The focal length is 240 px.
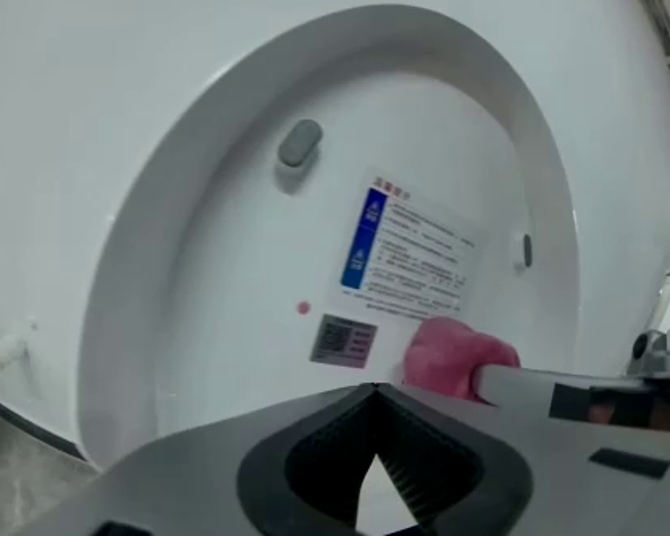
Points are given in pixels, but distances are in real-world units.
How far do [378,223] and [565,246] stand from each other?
0.230 meters

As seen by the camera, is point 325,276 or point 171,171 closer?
point 171,171

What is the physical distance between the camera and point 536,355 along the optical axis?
9.25 inches

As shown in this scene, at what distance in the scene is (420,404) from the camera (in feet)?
0.278

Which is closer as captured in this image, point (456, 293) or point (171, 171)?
point (171, 171)

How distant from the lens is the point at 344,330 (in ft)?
0.613

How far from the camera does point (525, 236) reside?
0.730 ft

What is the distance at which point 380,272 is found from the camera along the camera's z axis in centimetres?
19.0

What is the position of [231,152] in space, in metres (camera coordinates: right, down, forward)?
(-0.067, -0.073, 0.144)

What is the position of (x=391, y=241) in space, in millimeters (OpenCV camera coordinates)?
(45, -22, 190)

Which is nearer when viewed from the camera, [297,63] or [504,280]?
[297,63]

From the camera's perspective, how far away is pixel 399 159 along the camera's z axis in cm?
18.3

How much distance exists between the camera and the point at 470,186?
20.8cm

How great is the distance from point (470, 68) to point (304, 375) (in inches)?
12.85

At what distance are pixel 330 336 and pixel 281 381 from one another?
0.051 meters

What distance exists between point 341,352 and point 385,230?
10.4 cm

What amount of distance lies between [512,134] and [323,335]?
295 mm

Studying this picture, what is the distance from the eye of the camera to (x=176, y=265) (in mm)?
143

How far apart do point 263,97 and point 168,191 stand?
8.1 cm

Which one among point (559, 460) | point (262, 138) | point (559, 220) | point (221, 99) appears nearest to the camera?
point (559, 460)

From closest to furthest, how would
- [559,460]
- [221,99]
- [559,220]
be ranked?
[559,460] < [221,99] < [559,220]

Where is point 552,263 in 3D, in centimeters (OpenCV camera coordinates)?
(25.7, -0.5, 22.2)

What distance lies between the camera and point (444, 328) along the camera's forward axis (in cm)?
17.7
